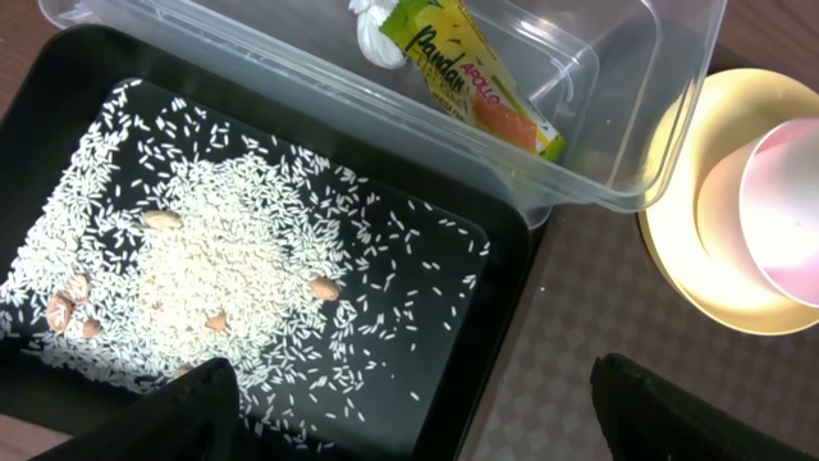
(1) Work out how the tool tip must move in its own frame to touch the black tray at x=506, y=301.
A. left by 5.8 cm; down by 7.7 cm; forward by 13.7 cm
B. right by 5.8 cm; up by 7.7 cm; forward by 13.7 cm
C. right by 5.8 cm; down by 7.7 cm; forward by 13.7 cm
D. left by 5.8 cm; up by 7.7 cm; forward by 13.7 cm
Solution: C. right by 5.8 cm; down by 7.7 cm; forward by 13.7 cm
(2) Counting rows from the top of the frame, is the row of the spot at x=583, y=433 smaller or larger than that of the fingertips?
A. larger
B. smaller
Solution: A. larger
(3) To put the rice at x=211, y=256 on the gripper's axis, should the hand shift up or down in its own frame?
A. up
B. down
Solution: B. down
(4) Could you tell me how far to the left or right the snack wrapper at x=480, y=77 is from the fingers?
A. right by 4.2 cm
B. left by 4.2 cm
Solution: A. right by 4.2 cm
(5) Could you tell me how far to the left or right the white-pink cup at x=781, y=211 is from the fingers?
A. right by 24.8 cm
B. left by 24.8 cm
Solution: A. right by 24.8 cm
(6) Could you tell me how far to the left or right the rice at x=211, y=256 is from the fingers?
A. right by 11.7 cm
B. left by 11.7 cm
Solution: B. left by 11.7 cm
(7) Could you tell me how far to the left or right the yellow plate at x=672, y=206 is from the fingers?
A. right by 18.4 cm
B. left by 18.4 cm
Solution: A. right by 18.4 cm
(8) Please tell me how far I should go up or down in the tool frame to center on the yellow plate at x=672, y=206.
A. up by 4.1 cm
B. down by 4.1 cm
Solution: B. down by 4.1 cm
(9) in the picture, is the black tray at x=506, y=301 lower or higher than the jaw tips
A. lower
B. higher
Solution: B. higher
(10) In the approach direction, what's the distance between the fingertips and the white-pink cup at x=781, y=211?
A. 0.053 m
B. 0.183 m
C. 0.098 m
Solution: B. 0.183 m
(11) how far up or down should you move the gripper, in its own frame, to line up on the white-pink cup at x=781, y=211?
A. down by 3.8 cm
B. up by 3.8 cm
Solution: A. down by 3.8 cm
